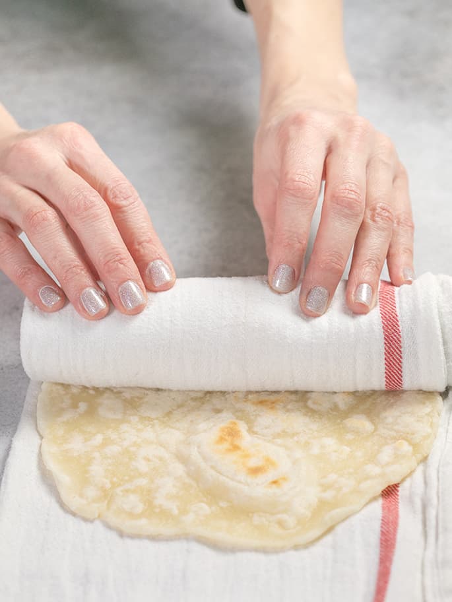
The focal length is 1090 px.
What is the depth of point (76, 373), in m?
0.56
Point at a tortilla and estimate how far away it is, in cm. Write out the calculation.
Location: (229, 459)
Endpoints: (44, 462), (427, 452)
Apparent size = √((427 − 44)² + (462 − 452)²) = 383 px
True size ≈ 18.5 cm
Distance = focal length × true size ÷ apparent size = 1090 × 18.5 ÷ 383 = 52.7 cm
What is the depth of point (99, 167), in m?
0.59
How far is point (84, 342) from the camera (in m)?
0.55
